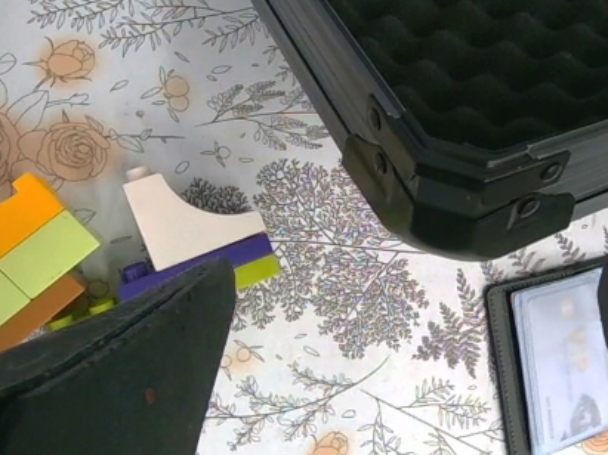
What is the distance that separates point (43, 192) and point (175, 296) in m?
0.17

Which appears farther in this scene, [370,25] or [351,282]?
[351,282]

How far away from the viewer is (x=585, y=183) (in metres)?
0.16

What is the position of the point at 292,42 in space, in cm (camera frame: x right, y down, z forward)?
(-0.3, -6.0, 20.8)

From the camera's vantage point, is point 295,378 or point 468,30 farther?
point 295,378

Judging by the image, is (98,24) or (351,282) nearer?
(98,24)

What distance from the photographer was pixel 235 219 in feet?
0.93

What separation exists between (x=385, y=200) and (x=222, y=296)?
0.05 meters

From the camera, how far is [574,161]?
0.481 ft

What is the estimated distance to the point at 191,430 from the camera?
0.13 m

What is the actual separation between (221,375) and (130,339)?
8.62 inches

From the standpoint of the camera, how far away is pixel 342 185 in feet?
1.07

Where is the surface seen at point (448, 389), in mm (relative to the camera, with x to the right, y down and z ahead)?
(79, 89, 343)

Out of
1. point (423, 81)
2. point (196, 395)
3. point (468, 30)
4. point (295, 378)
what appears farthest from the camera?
point (295, 378)

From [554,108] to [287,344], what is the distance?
7.32 inches

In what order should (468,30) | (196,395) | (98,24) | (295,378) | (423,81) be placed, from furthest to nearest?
(295,378) → (98,24) → (468,30) → (423,81) → (196,395)

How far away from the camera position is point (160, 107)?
30.7 centimetres

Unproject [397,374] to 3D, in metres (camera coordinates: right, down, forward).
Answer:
(0.050, 0.078, 0.336)

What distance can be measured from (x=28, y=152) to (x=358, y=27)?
165mm

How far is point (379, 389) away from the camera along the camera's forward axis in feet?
1.10

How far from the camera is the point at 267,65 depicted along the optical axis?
0.32 m

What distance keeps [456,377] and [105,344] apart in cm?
27.7

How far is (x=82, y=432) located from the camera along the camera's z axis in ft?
0.30
